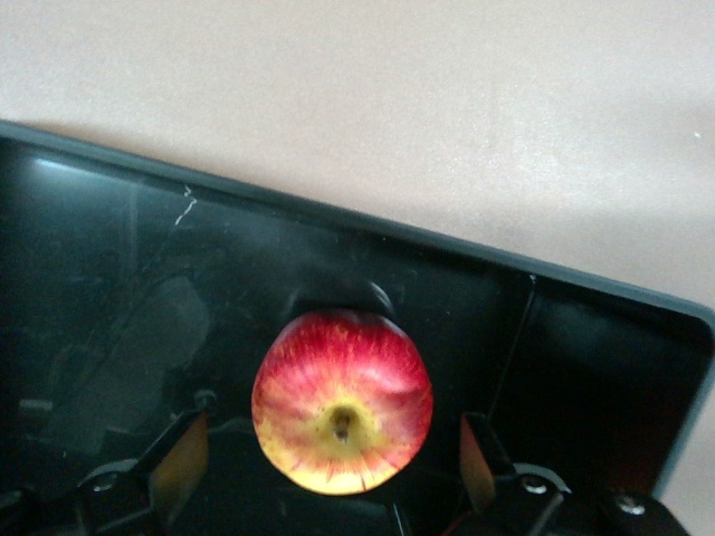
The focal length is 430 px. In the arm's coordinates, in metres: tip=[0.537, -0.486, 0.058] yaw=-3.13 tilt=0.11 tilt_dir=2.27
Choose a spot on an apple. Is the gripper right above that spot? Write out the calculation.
Apple: at (342, 418)
Where the gripper would land: (333, 434)
Offset right in the image: about 0.004 m
Offset up in the image: about 0.007 m
Image right, in the arm's axes = (cos(yaw), sin(yaw)) = (cos(-3.13), sin(-3.13)) = (-1.000, -0.012)
Image up, in the arm's axes = (-sin(yaw), cos(yaw)) = (0.012, -1.000)
Move = offset right * image right + offset up * image up = 0.004 * (-1.000, -0.012) + 0.007 * (0.012, -1.000) = (-0.004, -0.007) m
Target = tip + move = (0.537, -0.486) + (-0.004, -0.007) = (0.533, -0.493) m
Length of the move = sqrt((-0.004)^2 + (-0.007)^2) = 0.008 m
Lined up (within 0.02 m)? 0.008 < 0.02, so yes
